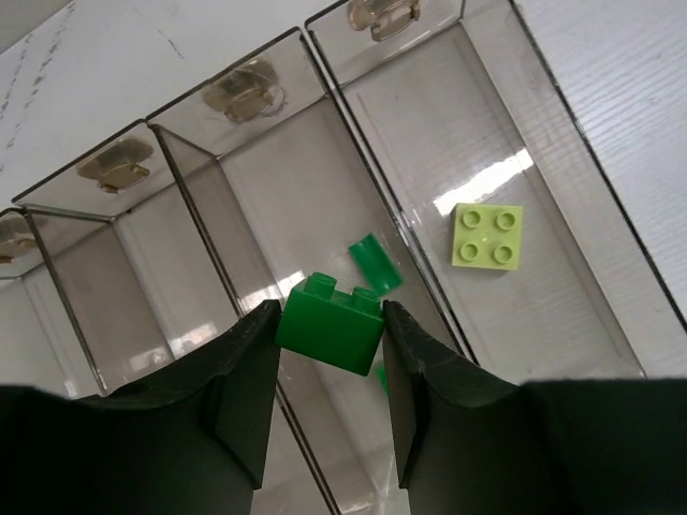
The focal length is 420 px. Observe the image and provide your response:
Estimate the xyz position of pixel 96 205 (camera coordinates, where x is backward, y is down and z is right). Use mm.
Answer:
(-237, -33, -142)

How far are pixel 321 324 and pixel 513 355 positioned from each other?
0.453 ft

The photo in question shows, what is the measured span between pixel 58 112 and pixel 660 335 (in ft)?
1.224

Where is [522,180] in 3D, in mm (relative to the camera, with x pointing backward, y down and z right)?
(-220, -43, 92)

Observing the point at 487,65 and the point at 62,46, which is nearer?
the point at 487,65

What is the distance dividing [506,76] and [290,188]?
0.429 ft

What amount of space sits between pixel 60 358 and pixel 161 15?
0.736ft

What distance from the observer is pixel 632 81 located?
210 millimetres

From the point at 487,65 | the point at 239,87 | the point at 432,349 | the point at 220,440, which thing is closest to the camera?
the point at 220,440

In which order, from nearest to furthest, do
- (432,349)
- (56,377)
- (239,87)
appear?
(432,349), (239,87), (56,377)

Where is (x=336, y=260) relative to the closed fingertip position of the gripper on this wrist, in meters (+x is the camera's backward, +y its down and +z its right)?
(-0.087, -0.018, 0.000)

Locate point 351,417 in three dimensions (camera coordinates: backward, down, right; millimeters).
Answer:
(-235, 87, 3)

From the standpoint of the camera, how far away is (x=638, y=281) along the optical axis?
21.1 centimetres

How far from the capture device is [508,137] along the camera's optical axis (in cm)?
22.1

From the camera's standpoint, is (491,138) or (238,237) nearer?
(491,138)

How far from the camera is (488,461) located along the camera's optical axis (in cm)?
4.2

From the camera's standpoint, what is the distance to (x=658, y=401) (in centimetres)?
3.2

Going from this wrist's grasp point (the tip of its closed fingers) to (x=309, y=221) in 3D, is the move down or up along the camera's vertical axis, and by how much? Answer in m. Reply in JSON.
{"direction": "up", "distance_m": 0.040}

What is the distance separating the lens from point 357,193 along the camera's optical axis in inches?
9.23

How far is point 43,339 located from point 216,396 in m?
0.259

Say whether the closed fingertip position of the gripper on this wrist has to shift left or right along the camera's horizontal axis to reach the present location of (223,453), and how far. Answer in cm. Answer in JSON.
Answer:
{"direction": "left", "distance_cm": 1.7}

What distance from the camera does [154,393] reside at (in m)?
0.071

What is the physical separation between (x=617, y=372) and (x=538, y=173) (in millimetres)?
110

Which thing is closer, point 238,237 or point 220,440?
point 220,440

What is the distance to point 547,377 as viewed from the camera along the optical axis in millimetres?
219

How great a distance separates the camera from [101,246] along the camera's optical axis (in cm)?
24.2

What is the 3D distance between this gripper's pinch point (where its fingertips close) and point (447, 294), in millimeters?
98
